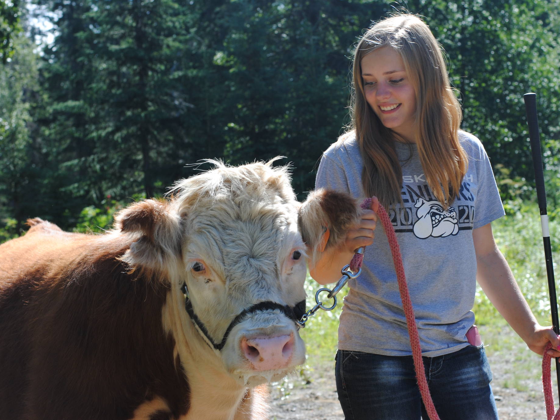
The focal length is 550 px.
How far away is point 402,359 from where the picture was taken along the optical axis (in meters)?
2.26

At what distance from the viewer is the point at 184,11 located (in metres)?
21.1

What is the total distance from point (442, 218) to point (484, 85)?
2250cm

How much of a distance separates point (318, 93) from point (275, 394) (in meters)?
12.6

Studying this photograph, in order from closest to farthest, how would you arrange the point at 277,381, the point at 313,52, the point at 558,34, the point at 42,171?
the point at 277,381
the point at 313,52
the point at 42,171
the point at 558,34

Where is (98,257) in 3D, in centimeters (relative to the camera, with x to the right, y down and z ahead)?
(-85, 23, 259)

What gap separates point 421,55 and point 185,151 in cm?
1569

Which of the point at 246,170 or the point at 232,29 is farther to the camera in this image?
the point at 232,29

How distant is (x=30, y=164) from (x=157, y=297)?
24210 millimetres

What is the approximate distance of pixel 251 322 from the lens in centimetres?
207

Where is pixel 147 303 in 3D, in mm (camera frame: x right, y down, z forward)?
(-604, 424, 2500)

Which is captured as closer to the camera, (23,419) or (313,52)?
(23,419)

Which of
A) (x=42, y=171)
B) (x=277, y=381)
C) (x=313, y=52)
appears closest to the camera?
(x=277, y=381)

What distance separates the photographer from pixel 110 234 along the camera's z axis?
2.70 metres

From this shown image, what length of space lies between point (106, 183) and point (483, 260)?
16.9 meters

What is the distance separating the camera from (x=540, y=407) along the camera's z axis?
4797 millimetres

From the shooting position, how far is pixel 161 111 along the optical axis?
55.4 feet

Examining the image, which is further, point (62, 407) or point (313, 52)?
point (313, 52)

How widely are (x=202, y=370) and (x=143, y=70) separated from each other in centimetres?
1646

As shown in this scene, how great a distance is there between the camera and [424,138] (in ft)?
7.87

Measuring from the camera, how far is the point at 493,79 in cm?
2263

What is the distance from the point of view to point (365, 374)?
2246mm

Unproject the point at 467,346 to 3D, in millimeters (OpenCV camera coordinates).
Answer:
(801, 583, 2309)
